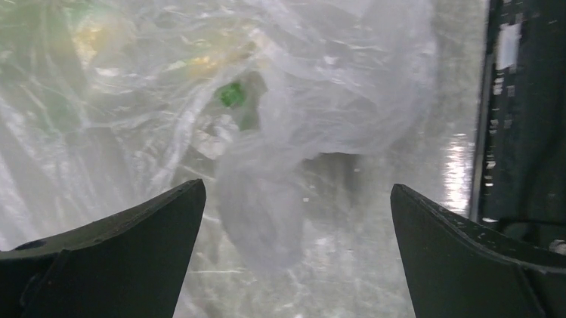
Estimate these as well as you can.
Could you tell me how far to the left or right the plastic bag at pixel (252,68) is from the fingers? 0.04 m to the left.
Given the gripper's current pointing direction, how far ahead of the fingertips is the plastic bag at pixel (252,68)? Roughly 0.12 m.
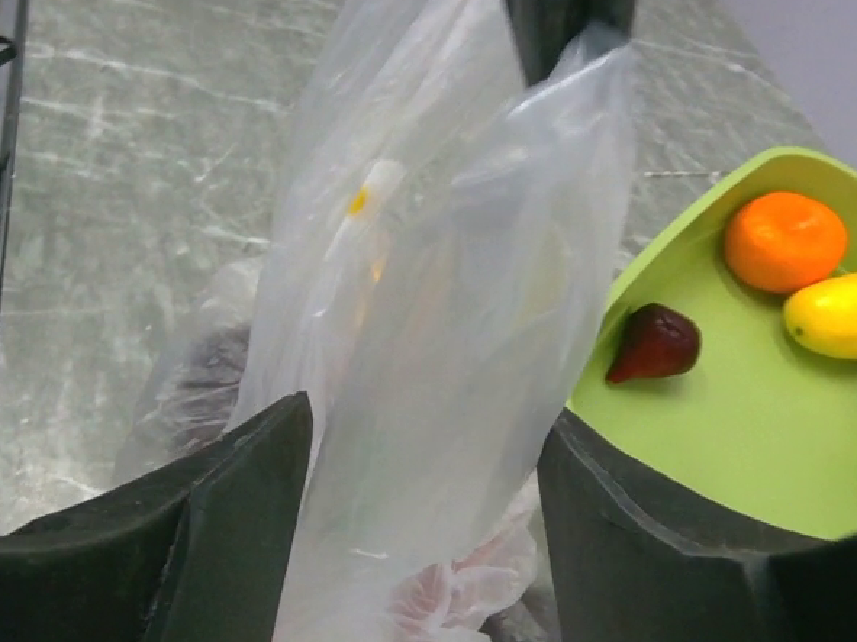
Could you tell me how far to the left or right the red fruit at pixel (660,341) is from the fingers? 0.14 m to the right.
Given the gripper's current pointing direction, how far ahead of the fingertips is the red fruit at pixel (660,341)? Roughly 0.17 m.
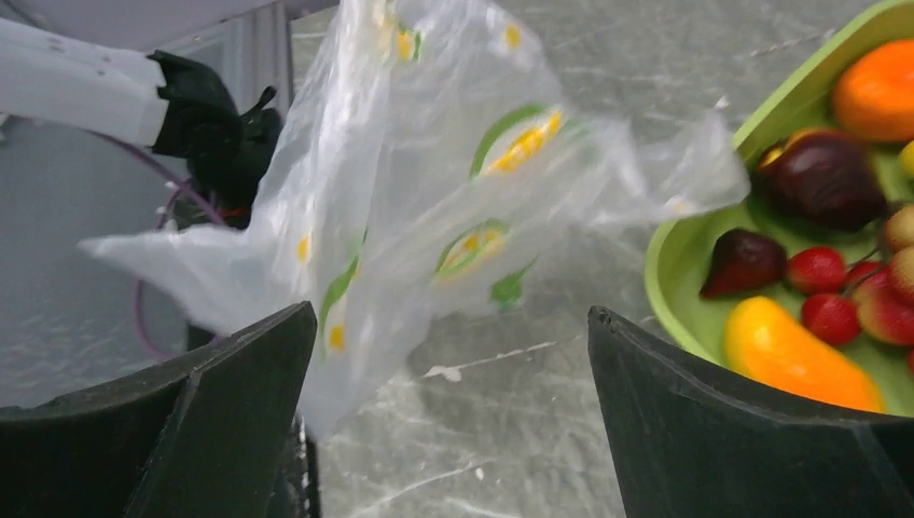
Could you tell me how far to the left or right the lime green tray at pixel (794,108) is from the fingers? 0.27 m to the right.
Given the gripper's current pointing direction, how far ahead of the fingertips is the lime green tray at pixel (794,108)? Roughly 0.25 m.
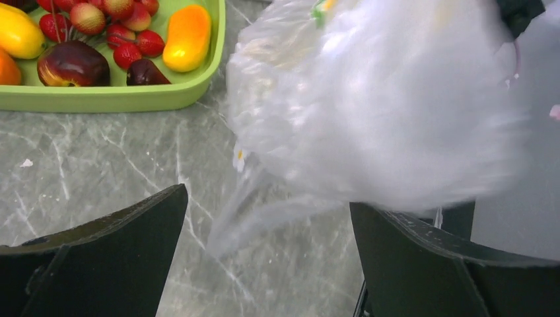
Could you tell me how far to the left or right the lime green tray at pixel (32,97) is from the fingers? 0.26 m to the left.
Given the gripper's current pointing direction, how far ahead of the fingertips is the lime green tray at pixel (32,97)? Roughly 0.16 m.
